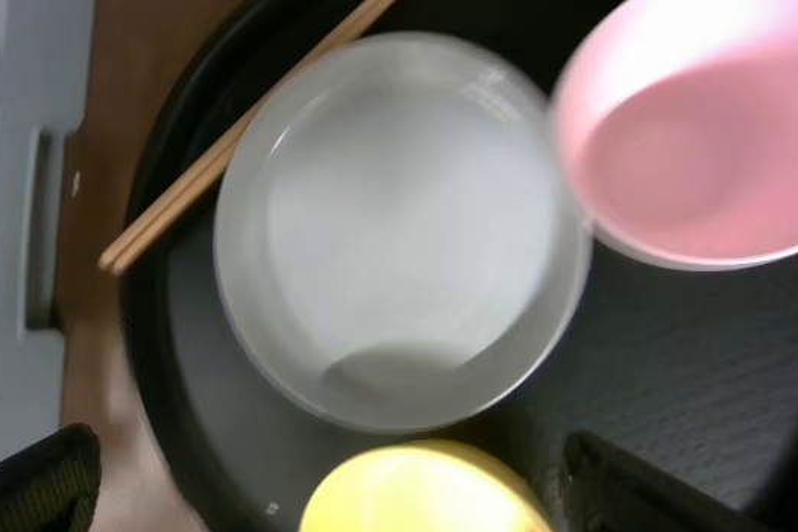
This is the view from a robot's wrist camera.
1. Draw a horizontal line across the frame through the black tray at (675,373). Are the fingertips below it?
yes
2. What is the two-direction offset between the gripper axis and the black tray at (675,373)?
right: 14.3 cm / down: 5.0 cm
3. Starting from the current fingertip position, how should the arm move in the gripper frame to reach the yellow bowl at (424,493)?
right: 4.8 cm / down: 13.0 cm / forward: 10.5 cm
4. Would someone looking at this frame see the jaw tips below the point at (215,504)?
no
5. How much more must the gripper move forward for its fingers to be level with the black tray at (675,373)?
9.4 cm
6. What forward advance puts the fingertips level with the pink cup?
13.2 cm
